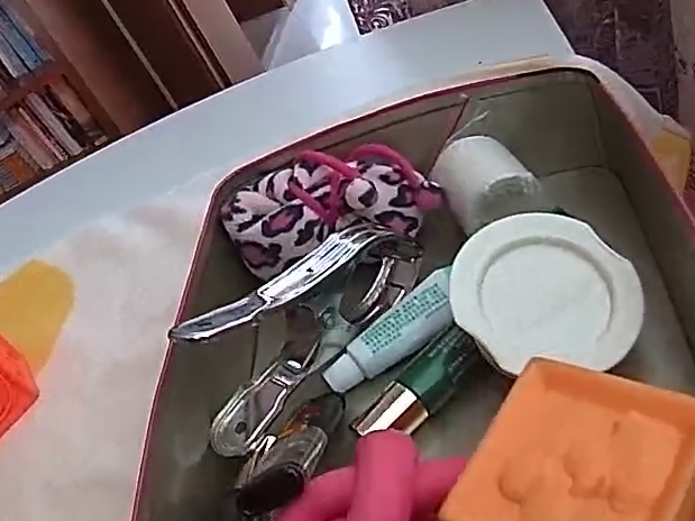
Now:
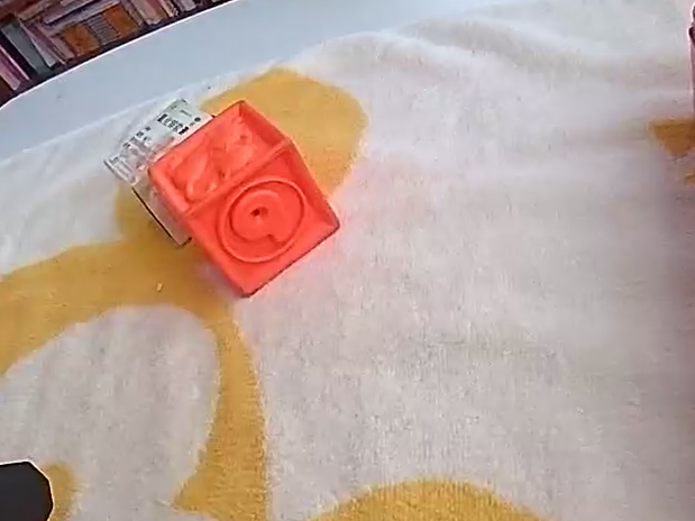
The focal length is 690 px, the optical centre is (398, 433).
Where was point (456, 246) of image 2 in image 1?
[92, 408]
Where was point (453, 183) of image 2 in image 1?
[103, 355]
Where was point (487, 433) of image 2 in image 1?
out of view
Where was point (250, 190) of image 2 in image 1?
out of view
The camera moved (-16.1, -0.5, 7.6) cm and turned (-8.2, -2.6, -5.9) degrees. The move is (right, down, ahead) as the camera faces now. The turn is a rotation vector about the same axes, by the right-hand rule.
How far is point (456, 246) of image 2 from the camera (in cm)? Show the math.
Match in image 1: (92, 408)
Lens distortion: too large to triangulate
Depth ≈ 25.5 cm
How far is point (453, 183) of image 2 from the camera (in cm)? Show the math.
Match in image 1: (103, 355)
Lens distortion: too large to triangulate
Depth ≈ 27.2 cm
